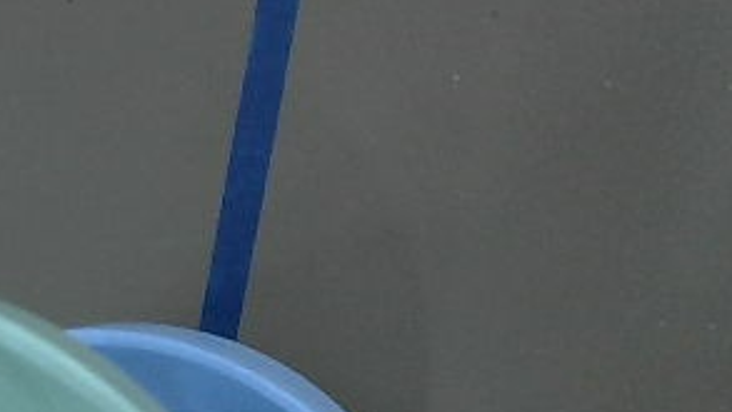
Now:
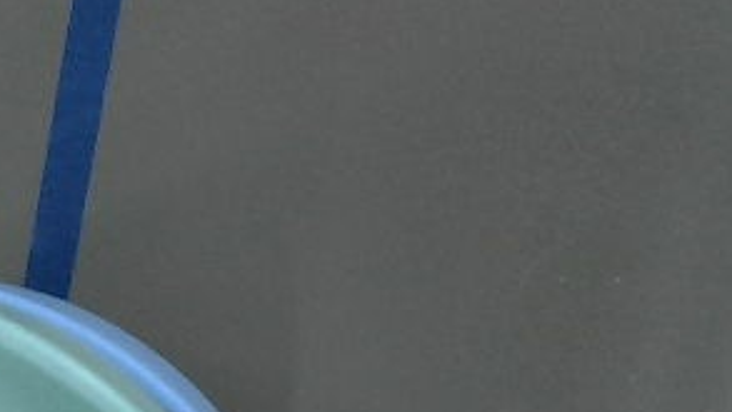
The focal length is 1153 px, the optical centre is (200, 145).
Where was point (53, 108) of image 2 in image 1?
[227, 171]
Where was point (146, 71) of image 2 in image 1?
[306, 142]
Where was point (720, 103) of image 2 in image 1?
out of view
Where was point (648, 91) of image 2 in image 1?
out of view
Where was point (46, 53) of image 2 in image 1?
[221, 126]
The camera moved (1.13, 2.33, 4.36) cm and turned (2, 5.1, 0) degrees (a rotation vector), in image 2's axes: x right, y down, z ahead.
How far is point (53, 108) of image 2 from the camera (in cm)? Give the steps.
In image 1: (227, 171)
Lens distortion: small
Corrected for the turn = (227, 171) rotated by (-2, -5.1, 0) degrees = (124, 211)
Disparity in y = 211 - 108 = 103 px
Pixels from centre = 211 - 145 = 66 px
Depth = (focal length · move down - pixels from centre · move ahead) / disparity = (1153 · 2.33 - 66 · 4.36) / 103 = (2686.49 - 287.76) / 103 = 2398.73 / 103 = 23.3 cm
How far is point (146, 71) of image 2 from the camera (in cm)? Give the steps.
In image 1: (306, 142)
Lens distortion: small
Corrected for the turn = (306, 142) rotated by (-2, -5.1, 0) degrees = (203, 182)
Disparity in y = 182 - 71 = 111 px
Pixels from centre = 182 - 145 = 37 px
Depth = (focal length · move down - pixels from centre · move ahead) / disparity = (1153 · 2.33 - 37 · 4.36) / 111 = (2686.49 - 161.32) / 111 = 2525.17 / 111 = 22.7 cm
